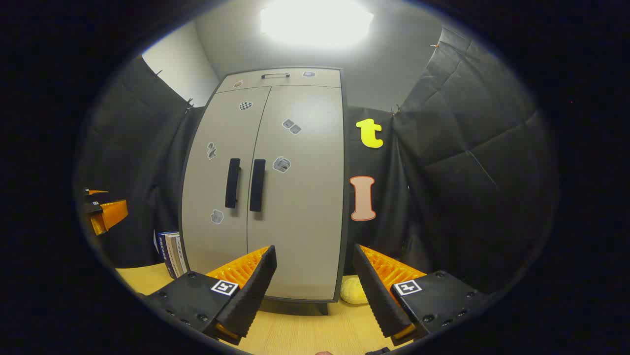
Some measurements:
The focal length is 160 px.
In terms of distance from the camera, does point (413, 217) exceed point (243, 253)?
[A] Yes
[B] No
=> A
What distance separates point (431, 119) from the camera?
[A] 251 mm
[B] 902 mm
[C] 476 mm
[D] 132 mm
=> C
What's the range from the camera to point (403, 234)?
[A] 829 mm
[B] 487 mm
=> A
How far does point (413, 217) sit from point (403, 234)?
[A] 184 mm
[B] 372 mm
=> A
